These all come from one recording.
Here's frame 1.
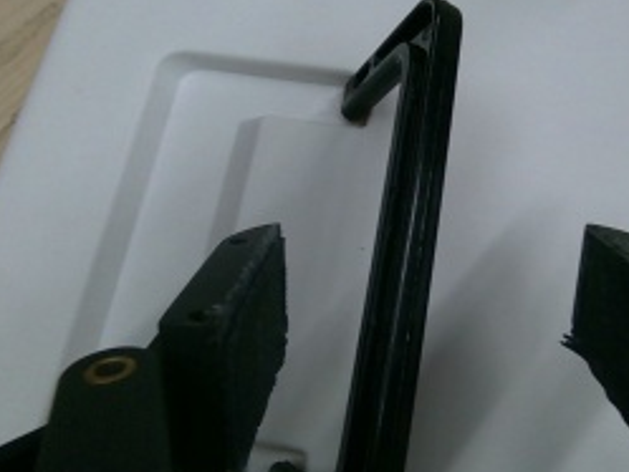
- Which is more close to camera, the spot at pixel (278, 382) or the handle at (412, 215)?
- That would be the handle at (412, 215).
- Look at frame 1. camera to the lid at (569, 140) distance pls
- Its depth is about 5.4 in.
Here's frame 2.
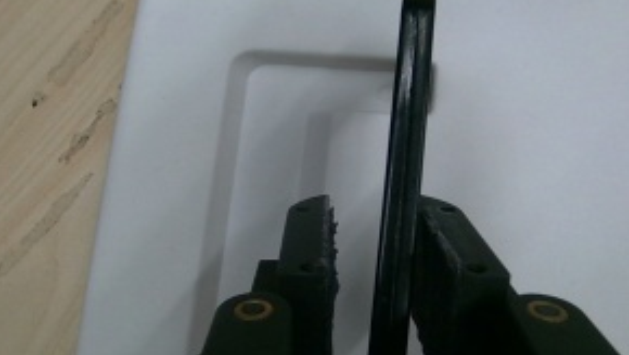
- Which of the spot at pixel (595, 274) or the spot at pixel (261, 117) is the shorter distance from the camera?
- I'd say the spot at pixel (595, 274).
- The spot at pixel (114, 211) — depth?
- Roughly 5.5 in from the viewpoint.
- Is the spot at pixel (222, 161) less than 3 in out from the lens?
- No.
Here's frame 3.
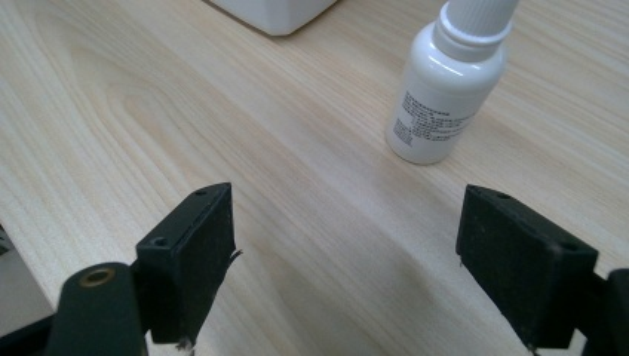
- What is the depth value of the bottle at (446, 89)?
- Looks like 4.0 in.
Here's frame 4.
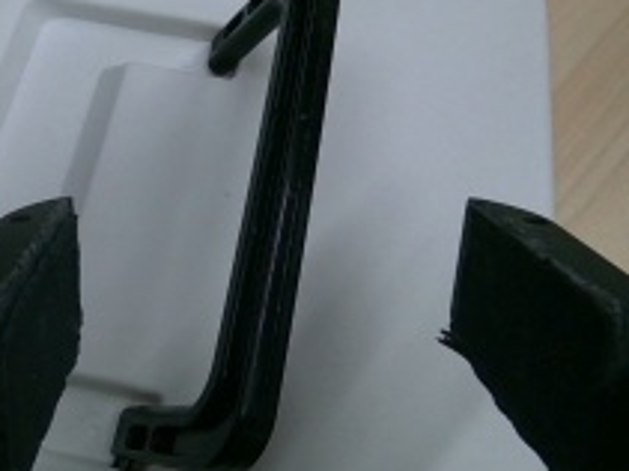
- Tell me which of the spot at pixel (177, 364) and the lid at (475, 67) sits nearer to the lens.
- Looks like the spot at pixel (177, 364).
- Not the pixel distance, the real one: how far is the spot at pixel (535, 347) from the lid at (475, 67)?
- ~4.3 in
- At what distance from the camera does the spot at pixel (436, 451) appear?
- Roughly 5.7 in from the viewpoint.
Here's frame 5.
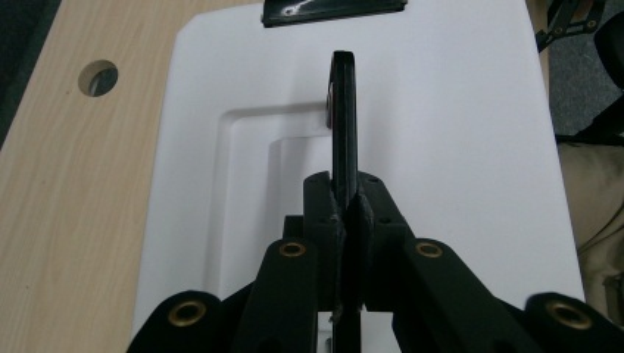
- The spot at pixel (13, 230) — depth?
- 13.6 in.
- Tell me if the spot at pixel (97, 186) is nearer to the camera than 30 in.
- Yes.
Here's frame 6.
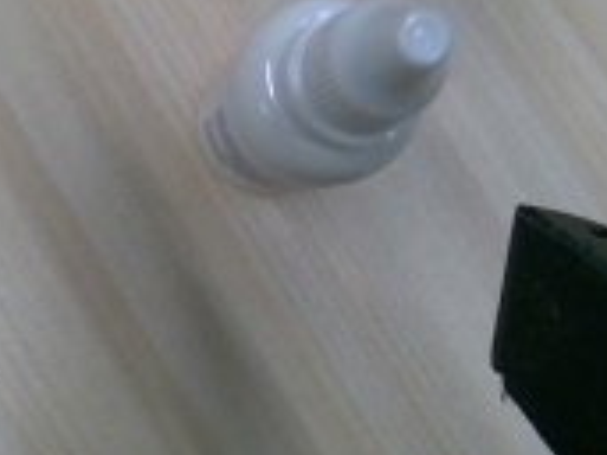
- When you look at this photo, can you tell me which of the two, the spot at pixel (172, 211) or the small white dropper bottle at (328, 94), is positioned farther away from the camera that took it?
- The spot at pixel (172, 211) is further away.
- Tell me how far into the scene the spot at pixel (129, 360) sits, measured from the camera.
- Somewhere near 6.5 in.
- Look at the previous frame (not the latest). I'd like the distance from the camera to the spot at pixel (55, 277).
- Roughly 13.0 in from the viewpoint.
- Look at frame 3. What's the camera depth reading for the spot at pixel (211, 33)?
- About 7.1 in.
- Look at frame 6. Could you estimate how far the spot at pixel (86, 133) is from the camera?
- Around 6.3 in.
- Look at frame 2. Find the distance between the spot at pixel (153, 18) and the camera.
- I'd estimate 5.9 in.
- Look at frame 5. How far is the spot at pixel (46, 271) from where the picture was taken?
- I'd say 13.1 in.
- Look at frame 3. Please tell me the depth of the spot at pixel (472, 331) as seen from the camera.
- Approximately 4.4 in.
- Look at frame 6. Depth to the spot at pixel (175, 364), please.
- Looks like 6.6 in.
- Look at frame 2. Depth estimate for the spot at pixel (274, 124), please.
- Roughly 5.6 in.
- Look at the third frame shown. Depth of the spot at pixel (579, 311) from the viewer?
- The depth is 2.5 in.
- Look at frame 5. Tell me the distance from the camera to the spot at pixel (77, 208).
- Depth: 13.7 in.
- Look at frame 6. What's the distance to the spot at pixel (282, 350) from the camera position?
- The depth is 6.9 in.
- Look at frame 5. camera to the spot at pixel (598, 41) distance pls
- 13.6 in.
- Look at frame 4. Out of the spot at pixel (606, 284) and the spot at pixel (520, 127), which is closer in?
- The spot at pixel (606, 284), by the look of it.
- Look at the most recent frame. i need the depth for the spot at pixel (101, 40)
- Roughly 6.4 in from the viewpoint.
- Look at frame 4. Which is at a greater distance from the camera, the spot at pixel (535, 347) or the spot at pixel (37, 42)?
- My answer is the spot at pixel (37, 42).
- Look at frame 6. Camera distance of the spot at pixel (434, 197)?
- About 7.3 in.
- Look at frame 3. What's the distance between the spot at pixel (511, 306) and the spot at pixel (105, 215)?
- About 5.7 in.
